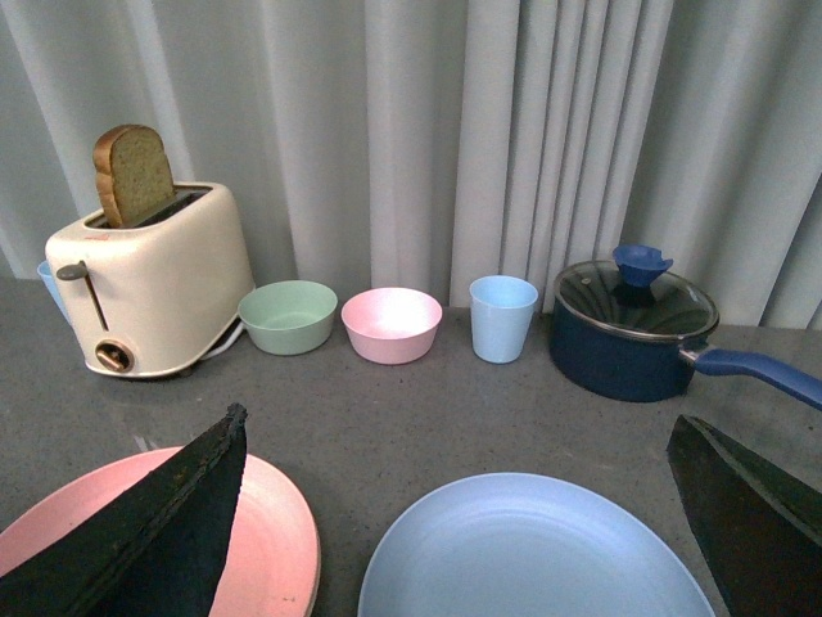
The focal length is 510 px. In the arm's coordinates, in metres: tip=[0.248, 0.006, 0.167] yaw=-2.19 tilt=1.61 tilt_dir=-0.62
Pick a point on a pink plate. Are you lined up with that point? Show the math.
Pink plate: pixel (272, 566)
Going straight down, the gripper lands: below the image
Error right in the image: about -0.111 m
Error up in the image: about 0.153 m
Image right, in the arm's axes = (cos(yaw), sin(yaw)) = (cos(-2.19), sin(-2.19)) = (-0.580, -0.814)
Image up, in the arm's axes = (-sin(yaw), cos(yaw)) = (0.814, -0.580)
Move = error right * image right + error up * image up = -0.111 * (-0.580, -0.814) + 0.153 * (0.814, -0.580) = (0.189, 0.002) m
Goal = tip + move = (0.248, 0.006) + (0.189, 0.002) = (0.437, 0.008) m
Length of the move = sqrt(0.189^2 + 0.002^2) = 0.189 m
Lined up (within 0.02 m)? 0.189 >= 0.02, so no
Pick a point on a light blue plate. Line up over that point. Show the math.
Light blue plate: pixel (523, 545)
Going straight down, the gripper lands: below the image
Error right in the image: about 0.067 m
Error up in the image: about 0.178 m
Image right, in the arm's axes = (cos(yaw), sin(yaw)) = (cos(-2.19), sin(-2.19)) = (-0.580, -0.814)
Image up, in the arm's axes = (-sin(yaw), cos(yaw)) = (0.814, -0.580)
Move = error right * image right + error up * image up = 0.067 * (-0.580, -0.814) + 0.178 * (0.814, -0.580) = (0.106, -0.158) m
Goal = tip + move = (0.248, 0.006) + (0.106, -0.158) = (0.354, -0.152) m
Length of the move = sqrt(0.106^2 + (-0.158)^2) = 0.190 m
Lined up before moving (within 0.02 m)? 0.190 >= 0.02, so no
